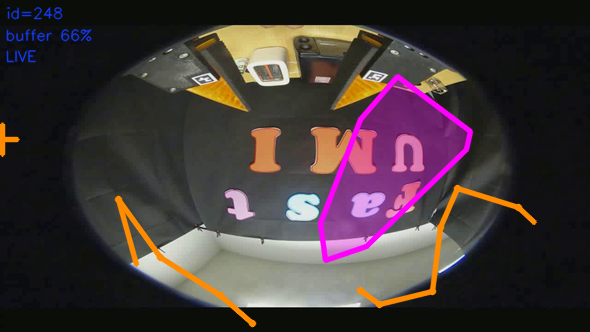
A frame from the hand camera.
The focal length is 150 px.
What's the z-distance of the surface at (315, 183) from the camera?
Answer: About 954 mm
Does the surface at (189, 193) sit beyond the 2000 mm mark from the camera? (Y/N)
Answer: N
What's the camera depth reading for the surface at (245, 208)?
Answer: About 1047 mm
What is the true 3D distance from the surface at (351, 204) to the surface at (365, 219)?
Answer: About 229 mm
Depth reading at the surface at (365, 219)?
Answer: About 981 mm
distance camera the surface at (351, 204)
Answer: About 961 mm
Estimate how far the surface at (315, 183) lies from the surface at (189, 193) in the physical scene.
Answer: About 1068 mm
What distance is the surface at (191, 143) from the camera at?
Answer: About 996 mm
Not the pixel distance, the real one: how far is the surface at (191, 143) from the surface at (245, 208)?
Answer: About 724 mm
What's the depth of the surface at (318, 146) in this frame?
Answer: About 902 mm
